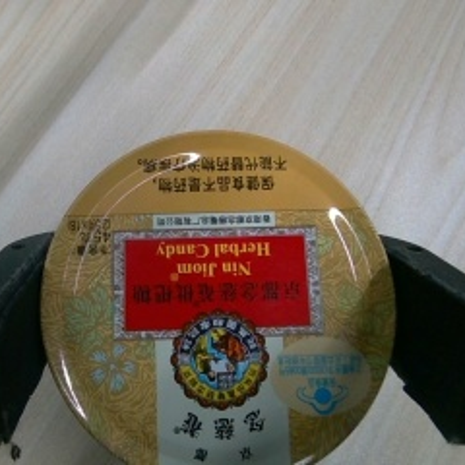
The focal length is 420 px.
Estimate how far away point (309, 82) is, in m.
0.150
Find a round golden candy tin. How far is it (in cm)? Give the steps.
Location: (219, 297)
Opposite edges: (43, 297), (392, 297)
Size in pixels = 392 − 43 = 349 px
Actual size ≈ 6.4 cm
Depth = focal length × actual size ÷ size in pixels = 420 × 6.4 ÷ 349 = 7.7 cm
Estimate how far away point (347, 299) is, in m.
0.076
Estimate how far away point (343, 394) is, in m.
0.074
